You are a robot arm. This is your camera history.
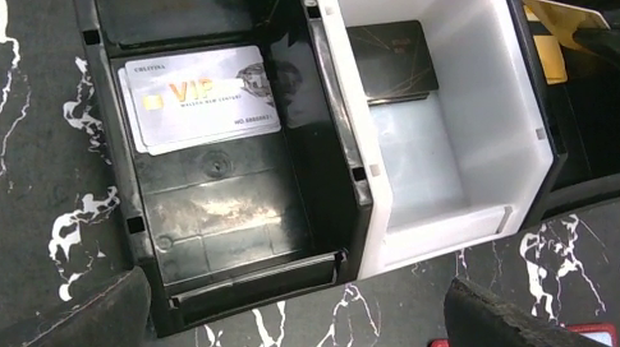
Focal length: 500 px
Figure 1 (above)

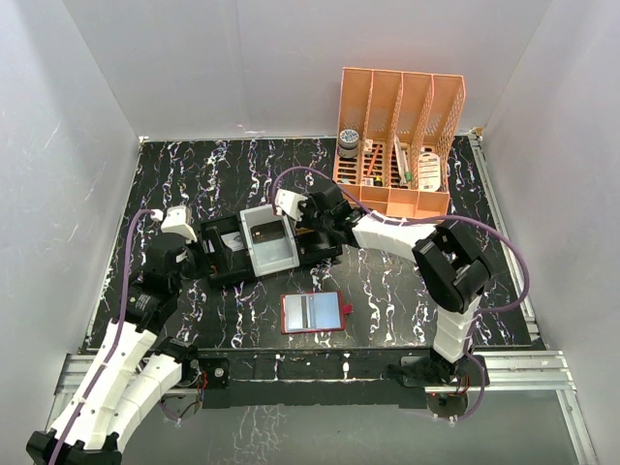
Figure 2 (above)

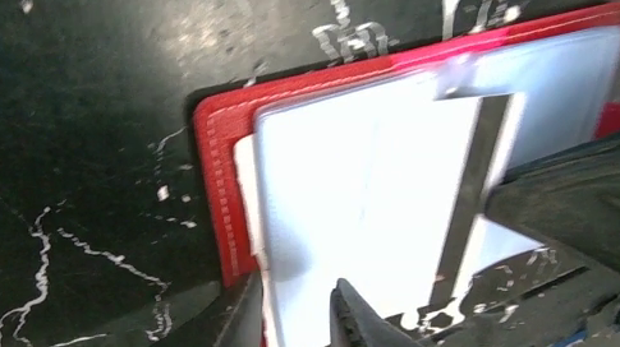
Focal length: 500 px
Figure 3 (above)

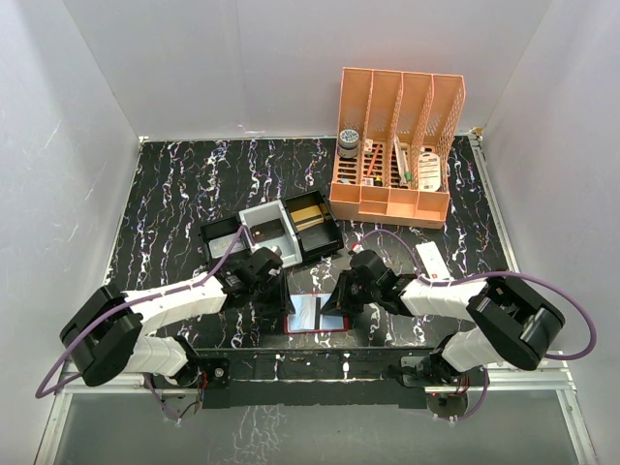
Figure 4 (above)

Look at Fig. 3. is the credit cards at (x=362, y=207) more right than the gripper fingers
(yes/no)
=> yes
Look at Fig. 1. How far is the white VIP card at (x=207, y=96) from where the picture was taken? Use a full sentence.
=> Measured from the camera, the white VIP card at (x=207, y=96) is 31.3 cm away.
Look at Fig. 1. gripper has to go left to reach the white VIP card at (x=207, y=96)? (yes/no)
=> yes
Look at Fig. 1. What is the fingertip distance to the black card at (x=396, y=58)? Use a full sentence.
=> The black card at (x=396, y=58) is located 25.5 cm from the end effector's fingertips.
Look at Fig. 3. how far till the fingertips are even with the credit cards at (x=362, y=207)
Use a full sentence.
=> Projected onto the approach axis, the distance from the fingertips to the credit cards at (x=362, y=207) comes to 2.4 cm.
